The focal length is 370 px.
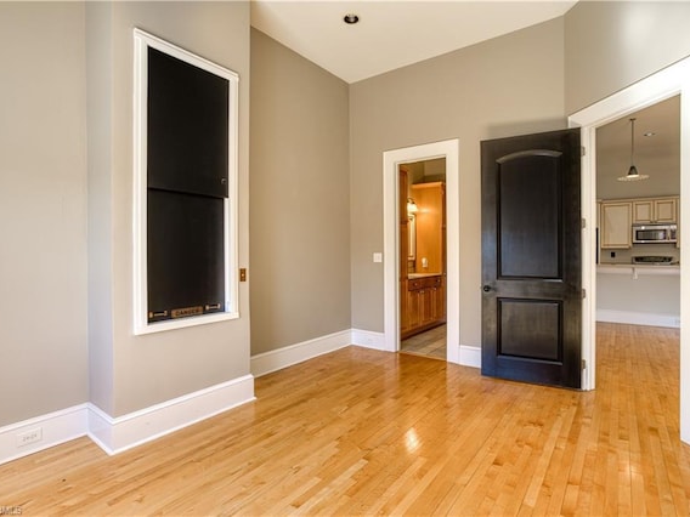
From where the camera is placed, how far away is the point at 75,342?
2567 mm

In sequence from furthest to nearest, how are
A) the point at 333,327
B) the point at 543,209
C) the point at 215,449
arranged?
1. the point at 333,327
2. the point at 543,209
3. the point at 215,449

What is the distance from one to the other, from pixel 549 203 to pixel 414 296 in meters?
2.47

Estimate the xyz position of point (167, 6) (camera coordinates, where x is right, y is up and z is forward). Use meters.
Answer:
(-1.21, 1.72, 2.59)

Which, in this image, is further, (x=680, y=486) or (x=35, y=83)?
(x=35, y=83)

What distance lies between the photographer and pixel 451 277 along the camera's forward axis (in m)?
4.07

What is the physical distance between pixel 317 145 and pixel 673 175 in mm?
6602

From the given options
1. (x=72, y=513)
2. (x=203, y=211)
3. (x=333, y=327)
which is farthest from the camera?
(x=333, y=327)

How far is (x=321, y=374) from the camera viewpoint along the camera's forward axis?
377 cm

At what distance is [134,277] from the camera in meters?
2.43

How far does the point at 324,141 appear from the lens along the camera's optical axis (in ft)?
14.8

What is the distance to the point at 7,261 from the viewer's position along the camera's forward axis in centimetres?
229

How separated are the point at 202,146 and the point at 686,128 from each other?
324 cm

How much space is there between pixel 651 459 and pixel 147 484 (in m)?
2.89

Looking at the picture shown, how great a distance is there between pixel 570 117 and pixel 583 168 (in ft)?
1.65

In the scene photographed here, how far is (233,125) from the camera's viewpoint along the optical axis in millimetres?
2988

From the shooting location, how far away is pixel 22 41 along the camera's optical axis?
2345mm

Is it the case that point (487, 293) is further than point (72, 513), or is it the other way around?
point (487, 293)

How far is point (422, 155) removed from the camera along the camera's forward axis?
4313mm

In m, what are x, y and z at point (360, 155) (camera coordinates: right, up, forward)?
(0.20, 1.33, 4.81)

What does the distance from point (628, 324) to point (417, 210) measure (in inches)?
159

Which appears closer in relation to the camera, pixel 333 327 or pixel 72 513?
pixel 72 513

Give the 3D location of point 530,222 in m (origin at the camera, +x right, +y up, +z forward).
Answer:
(1.72, 0.33, 3.39)
